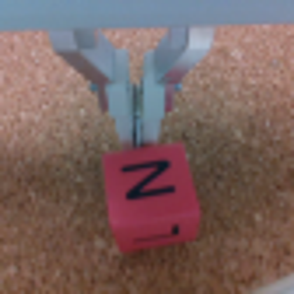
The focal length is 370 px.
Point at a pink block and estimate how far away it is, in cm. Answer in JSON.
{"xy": [152, 201], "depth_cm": 14.4}
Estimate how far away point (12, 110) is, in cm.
21.4
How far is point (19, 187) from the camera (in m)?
0.19
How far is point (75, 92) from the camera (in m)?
0.22
